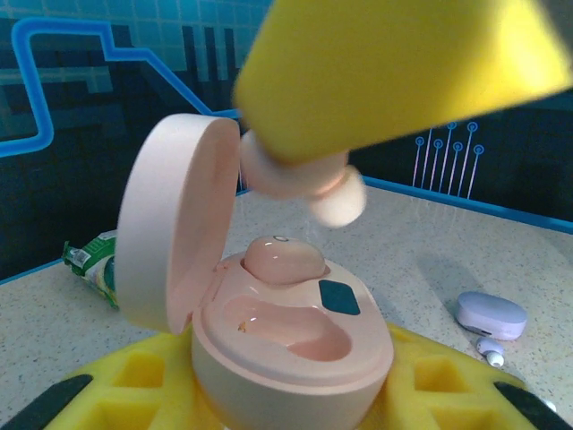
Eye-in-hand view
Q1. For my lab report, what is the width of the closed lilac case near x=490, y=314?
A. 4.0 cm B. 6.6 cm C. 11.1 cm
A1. A

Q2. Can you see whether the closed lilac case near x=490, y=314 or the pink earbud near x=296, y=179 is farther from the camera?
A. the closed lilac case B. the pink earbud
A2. A

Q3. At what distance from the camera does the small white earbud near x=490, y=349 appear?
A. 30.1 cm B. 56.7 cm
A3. A

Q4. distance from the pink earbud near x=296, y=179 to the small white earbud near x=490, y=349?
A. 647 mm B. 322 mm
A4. B

